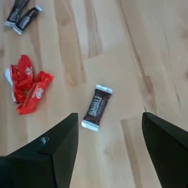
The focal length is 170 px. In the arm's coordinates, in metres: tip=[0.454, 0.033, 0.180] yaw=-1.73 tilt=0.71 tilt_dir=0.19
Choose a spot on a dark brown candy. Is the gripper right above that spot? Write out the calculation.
Dark brown candy: pixel (96, 106)
Going straight down, the gripper lands at: (138, 136)
Offset right in the picture ≈ -0.065 m
Offset up in the picture ≈ 0.049 m
Picture right, in the arm's axes = (cos(yaw), sin(yaw)) = (cos(-1.73), sin(-1.73)) = (-0.159, -0.987)
Picture up, in the arm's axes = (-sin(yaw), cos(yaw)) = (0.987, -0.159)
Move = offset right · picture right + offset up · picture up = -0.065 · (-0.159, -0.987) + 0.049 · (0.987, -0.159) = (0.059, 0.056) m
New position = tip + move = (0.454, 0.033) + (0.059, 0.056) = (0.513, 0.089) m
Distance to move = √(0.059² + 0.056²) = 0.081 m
Lined up (within 0.02 m)? 0.081 ≥ 0.02, so no
